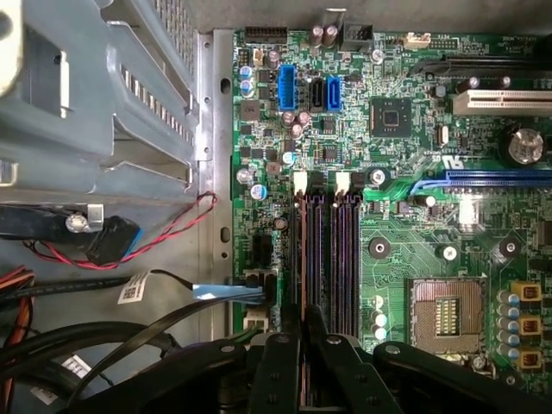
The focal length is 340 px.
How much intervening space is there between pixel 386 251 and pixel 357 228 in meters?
0.02

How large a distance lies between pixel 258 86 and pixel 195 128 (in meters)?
0.04

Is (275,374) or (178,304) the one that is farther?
(178,304)

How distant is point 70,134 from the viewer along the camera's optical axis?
6.1 cm

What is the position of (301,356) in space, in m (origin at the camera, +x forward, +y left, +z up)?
(0.112, -0.008, -0.048)

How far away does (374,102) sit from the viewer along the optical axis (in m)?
0.19

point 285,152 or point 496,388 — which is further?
point 285,152

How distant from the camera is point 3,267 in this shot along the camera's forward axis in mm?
192

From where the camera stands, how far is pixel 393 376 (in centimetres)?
9.9

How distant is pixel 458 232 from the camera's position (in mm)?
190

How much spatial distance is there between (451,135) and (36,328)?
257 mm

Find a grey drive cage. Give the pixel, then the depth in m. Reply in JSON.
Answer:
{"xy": [85, 103], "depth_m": 0.066}

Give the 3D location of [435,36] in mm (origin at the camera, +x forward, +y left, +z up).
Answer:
(188, -89, 97)

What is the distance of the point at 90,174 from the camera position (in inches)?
2.93

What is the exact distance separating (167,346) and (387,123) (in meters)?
0.17

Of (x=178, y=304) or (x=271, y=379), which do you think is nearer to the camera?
(x=271, y=379)

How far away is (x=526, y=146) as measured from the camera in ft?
0.61

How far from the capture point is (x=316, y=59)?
0.607 ft

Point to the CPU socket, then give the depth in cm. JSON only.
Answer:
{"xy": [444, 314], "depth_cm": 18.9}

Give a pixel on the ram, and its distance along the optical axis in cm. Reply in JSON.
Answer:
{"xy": [301, 259], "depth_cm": 17.8}
